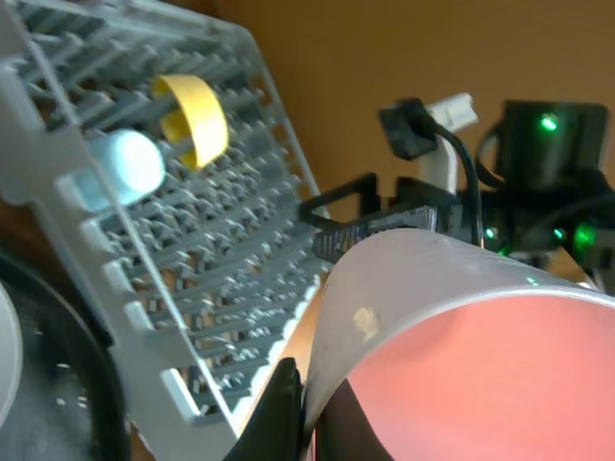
1. Work out how far point x=395, y=109 is from the camera's viewpoint.
305 mm
2. which of point x=197, y=341 and point x=39, y=169 does the camera see from farther away
point x=197, y=341
3. I want to know how far point x=147, y=275 is from the camera.
362 mm
4. Next: point x=146, y=419 or point x=383, y=217, which is closer to the camera?
point x=383, y=217
5. Work out how far point x=217, y=360 is from the camera's viewpoint.
524 mm
6. What's the straight distance from point x=383, y=217 over to point x=147, y=275?
214 mm
